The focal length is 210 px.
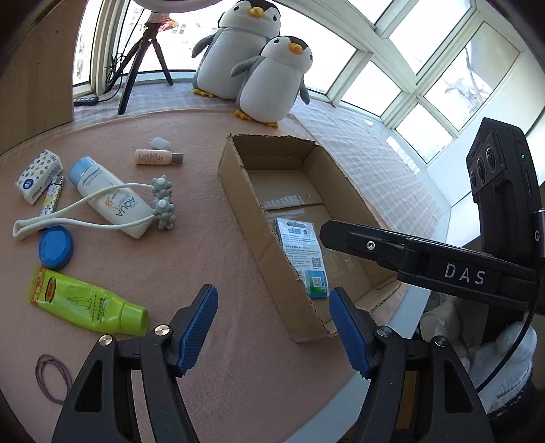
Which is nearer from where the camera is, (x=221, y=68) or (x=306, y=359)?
(x=306, y=359)

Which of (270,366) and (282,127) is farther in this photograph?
(282,127)

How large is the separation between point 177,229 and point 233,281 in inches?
3.43

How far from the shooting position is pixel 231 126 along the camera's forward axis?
14.65 inches

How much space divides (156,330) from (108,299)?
0.117 meters

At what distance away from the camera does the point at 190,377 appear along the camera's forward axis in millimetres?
147

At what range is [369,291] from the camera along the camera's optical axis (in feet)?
0.939

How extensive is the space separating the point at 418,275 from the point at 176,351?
0.103m

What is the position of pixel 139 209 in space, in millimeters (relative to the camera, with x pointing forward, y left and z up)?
(190, 142, 25)

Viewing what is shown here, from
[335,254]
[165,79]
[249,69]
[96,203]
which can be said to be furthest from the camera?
[165,79]

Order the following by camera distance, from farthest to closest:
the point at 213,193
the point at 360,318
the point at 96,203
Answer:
the point at 213,193
the point at 96,203
the point at 360,318

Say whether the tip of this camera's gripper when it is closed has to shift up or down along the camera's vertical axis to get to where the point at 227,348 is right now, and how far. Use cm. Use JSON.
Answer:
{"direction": "down", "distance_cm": 7.7}

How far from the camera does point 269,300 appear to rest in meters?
0.224

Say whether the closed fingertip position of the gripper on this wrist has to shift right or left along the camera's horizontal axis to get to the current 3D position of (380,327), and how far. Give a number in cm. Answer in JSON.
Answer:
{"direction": "right", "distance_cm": 4.7}

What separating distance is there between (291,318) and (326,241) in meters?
0.103

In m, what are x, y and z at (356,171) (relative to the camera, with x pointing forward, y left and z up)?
(0.499, -0.216, 0.157)

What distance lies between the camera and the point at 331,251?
11.49 inches

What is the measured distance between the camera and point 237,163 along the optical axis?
0.740 ft

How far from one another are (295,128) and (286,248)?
360 millimetres

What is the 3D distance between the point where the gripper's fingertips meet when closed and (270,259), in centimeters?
7.6

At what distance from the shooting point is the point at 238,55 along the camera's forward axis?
13.12 inches

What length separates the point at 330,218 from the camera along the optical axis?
33.6 centimetres

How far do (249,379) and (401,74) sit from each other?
1.409m

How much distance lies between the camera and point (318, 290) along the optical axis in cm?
24.1

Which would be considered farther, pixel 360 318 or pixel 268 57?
pixel 268 57

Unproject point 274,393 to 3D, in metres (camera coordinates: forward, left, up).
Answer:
(0.167, -0.001, -0.163)

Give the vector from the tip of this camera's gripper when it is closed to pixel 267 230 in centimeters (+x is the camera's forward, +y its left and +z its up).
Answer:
(6.8, 0.5, 3.7)
